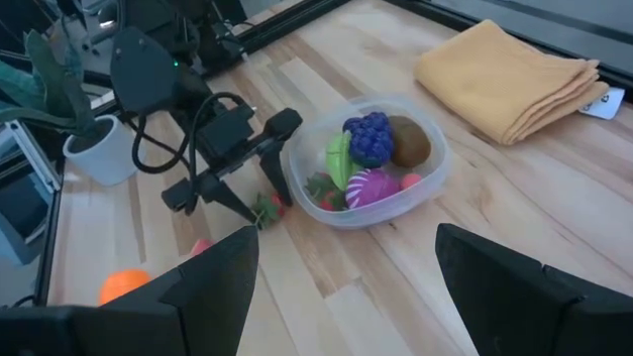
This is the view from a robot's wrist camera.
**I'd like to know how much farther the point at 334,19 is than the point at 183,99 from where the camera is. Measure in centimeters.**
~37.0 centimetres.

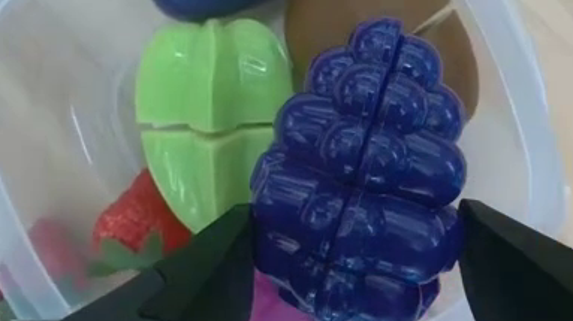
**I'd like to know how much farther the point at 539,78 is than the point at 362,8 from where the camera is. Measure in centimeters.**
~3.7 centimetres.

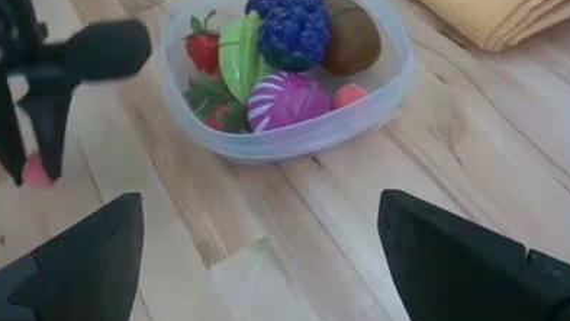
**I'd like to know how much farther the point at 347,48 is than the point at 444,237 from where the camera is. Measure in centimeters.**
~25.2 centimetres.

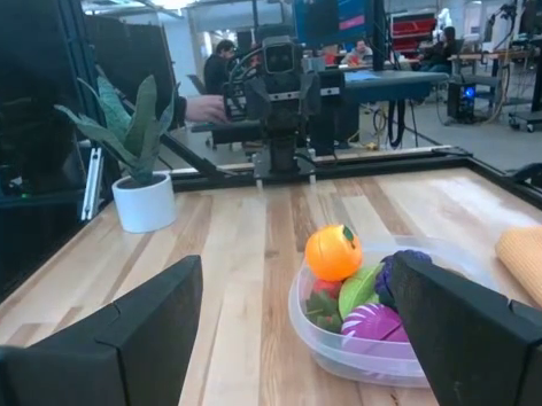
**I'd like to know how much farther the point at 199,127 is than the point at 349,268 from where the camera is. Measure in centimeters.**
~76.7 centimetres.

